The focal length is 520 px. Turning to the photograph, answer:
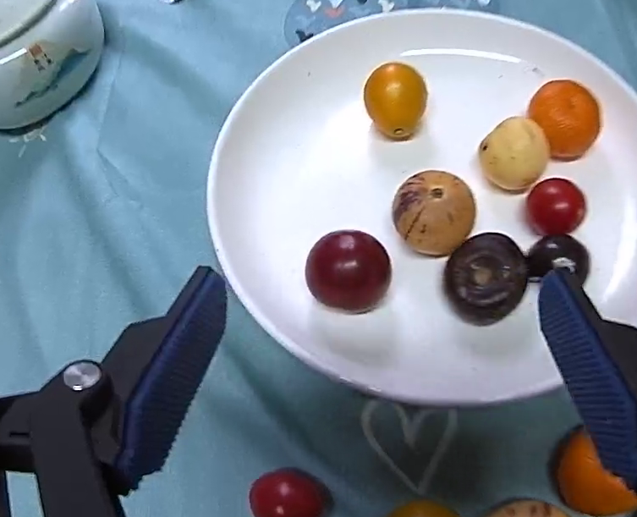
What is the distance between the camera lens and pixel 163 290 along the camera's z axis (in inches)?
10.47

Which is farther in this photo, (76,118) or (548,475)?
(76,118)

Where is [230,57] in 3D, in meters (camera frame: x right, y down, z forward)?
(-0.065, -0.139, 0.346)

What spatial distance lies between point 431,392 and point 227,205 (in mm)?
135

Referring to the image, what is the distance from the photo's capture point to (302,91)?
0.304m

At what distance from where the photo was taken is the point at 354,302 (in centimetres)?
23.2

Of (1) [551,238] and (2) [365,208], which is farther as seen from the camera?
(2) [365,208]

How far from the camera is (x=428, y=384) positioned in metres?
0.214

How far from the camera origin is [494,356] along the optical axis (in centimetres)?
22.9

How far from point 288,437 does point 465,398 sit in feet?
0.271

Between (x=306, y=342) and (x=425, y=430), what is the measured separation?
0.218 feet

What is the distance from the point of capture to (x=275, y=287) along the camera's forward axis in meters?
0.249

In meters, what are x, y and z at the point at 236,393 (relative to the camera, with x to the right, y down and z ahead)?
(-0.039, 0.065, 0.241)

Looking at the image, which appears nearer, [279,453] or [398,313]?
[279,453]

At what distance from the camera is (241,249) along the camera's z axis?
0.828 feet

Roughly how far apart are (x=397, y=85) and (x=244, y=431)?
0.197m

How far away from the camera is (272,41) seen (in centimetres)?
35.3

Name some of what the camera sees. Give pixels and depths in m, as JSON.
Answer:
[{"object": "white plate", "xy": [297, 158], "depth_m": 0.295}, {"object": "pale lidded ceramic jar", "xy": [24, 44], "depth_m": 0.289}, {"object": "blue patterned tablecloth", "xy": [85, 243], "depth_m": 0.287}, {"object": "dark red plum", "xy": [348, 272], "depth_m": 0.226}, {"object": "speckled tan fruit", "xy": [434, 213], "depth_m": 0.234}, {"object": "dark purple fruit", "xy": [485, 278], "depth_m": 0.226}]
